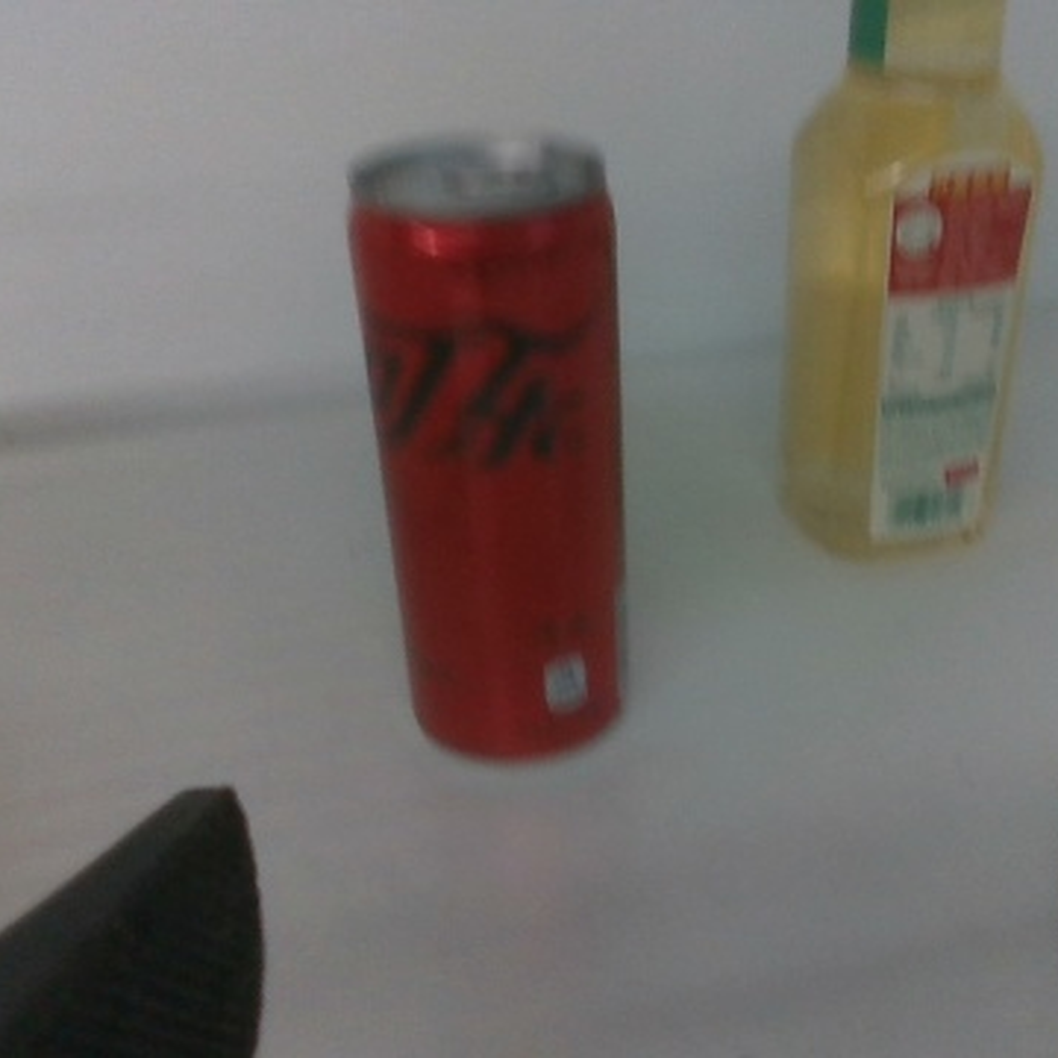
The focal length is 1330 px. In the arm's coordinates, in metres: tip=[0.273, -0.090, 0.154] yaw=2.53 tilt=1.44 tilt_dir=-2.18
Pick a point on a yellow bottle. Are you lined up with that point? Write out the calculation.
Yellow bottle: at (912, 295)
Where the gripper would land if lowered vertically: below the image
Gap right in the image: about 0.078 m
Gap up in the image: about 0.271 m
Image right, in the arm's axes = (cos(yaw), sin(yaw)) = (cos(2.53), sin(2.53)) = (-0.819, 0.574)
Image up, in the arm's axes = (-sin(yaw), cos(yaw)) = (-0.574, -0.819)
Move = gap right * image right + gap up * image up = 0.078 * (-0.819, 0.574) + 0.271 * (-0.574, -0.819) = (-0.219, -0.177) m
New position = tip + move = (0.273, -0.090) + (-0.219, -0.177) = (0.054, -0.267) m
Distance to move = sqrt((-0.219)^2 + (-0.177)^2) = 0.282 m
Lined up (within 0.02 m)? 0.282 >= 0.02, so no
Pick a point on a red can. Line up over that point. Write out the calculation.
Red can: at (486, 442)
Where the gripper would land if lowered vertically: below the image
Gap right in the image: about -0.032 m
Gap up in the image: about 0.168 m
Image right, in the arm's axes = (cos(yaw), sin(yaw)) = (cos(2.53), sin(2.53)) = (-0.819, 0.574)
Image up, in the arm's axes = (-sin(yaw), cos(yaw)) = (-0.574, -0.819)
Move = gap right * image right + gap up * image up = -0.032 * (-0.819, 0.574) + 0.168 * (-0.574, -0.819) = (-0.070, -0.156) m
New position = tip + move = (0.273, -0.090) + (-0.070, -0.156) = (0.203, -0.246) m
Distance to move = sqrt((-0.070)^2 + (-0.156)^2) = 0.171 m
Lined up already (within 0.02 m)? 0.171 >= 0.02, so no
